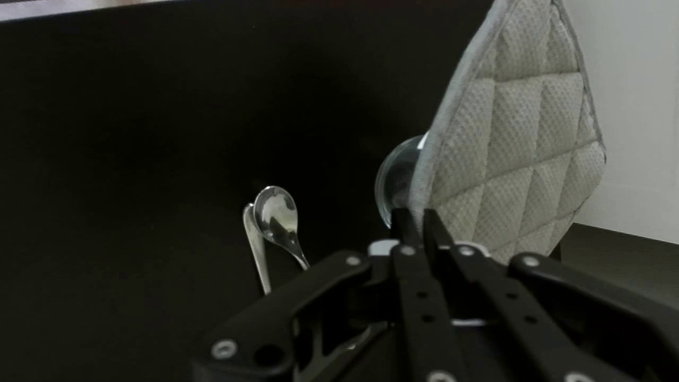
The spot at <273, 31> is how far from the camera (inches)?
It's roughly 11.1 in from the lens.
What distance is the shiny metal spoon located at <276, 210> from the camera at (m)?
Around 0.281 m.
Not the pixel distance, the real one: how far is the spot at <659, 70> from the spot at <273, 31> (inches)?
I get 18.0 in.
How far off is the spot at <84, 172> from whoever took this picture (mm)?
235 mm or so.
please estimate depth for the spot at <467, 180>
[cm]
Its depth is about 19.6 cm.
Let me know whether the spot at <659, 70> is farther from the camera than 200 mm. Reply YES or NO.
YES.
